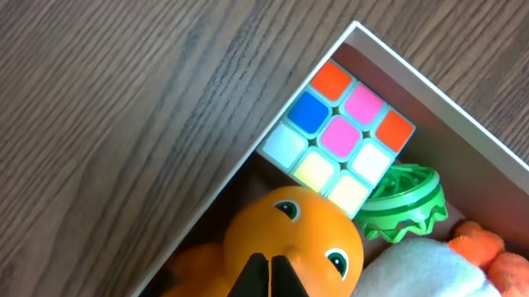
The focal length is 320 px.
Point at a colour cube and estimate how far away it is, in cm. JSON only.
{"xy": [333, 144], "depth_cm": 15.5}
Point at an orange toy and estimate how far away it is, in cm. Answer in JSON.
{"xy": [292, 225], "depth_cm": 12.7}
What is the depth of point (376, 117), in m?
0.156
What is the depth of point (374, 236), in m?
0.176
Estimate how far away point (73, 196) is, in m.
0.192
